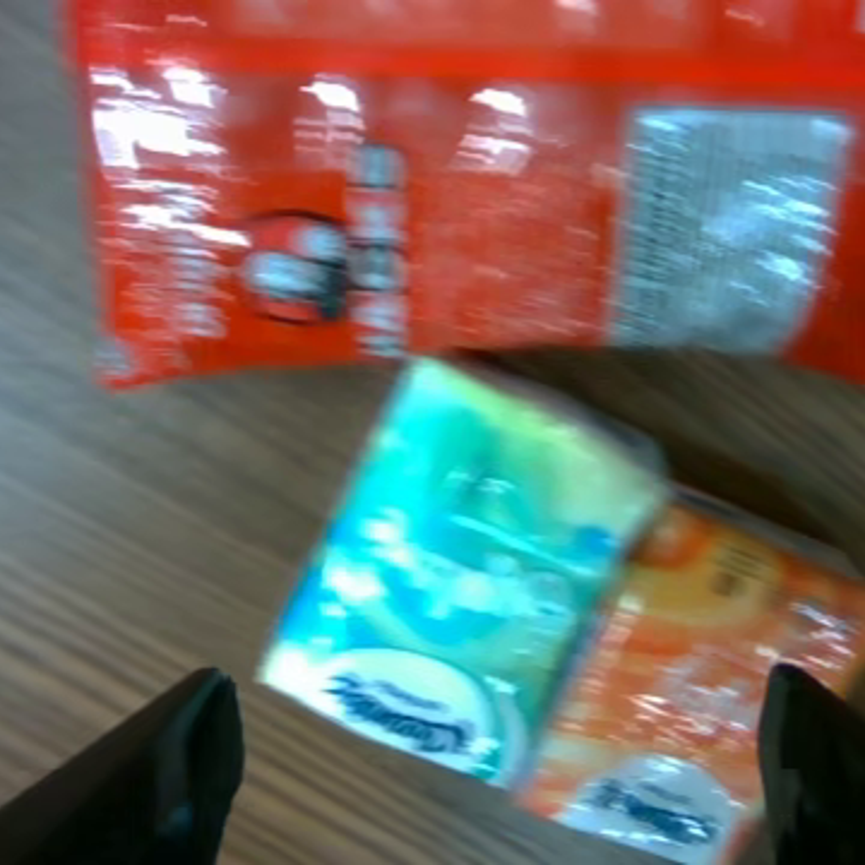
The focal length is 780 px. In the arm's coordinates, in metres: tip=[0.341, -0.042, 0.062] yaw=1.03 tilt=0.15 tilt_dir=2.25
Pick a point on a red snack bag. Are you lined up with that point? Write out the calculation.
Red snack bag: at (412, 176)
Where the gripper would land: (482, 548)
Offset right in the picture ≈ -0.012 m
Offset up in the picture ≈ 0.062 m
Picture right, in the arm's axes = (cos(yaw), sin(yaw)) = (cos(1.03), sin(1.03)) = (0.515, 0.857)
Picture up, in the arm's axes = (-sin(yaw), cos(yaw)) = (-0.857, 0.515)
Move = offset right × picture right + offset up × picture up = -0.012 × (0.515, 0.857) + 0.062 × (-0.857, 0.515) = (-0.059, 0.022) m
New position = tip + move = (0.341, -0.042) + (-0.059, 0.022) = (0.282, -0.020) m
Length of the move = √((-0.059)² + 0.022²) = 0.063 m
Lined up (within 0.02 m)? 0.063 ≥ 0.02, so no
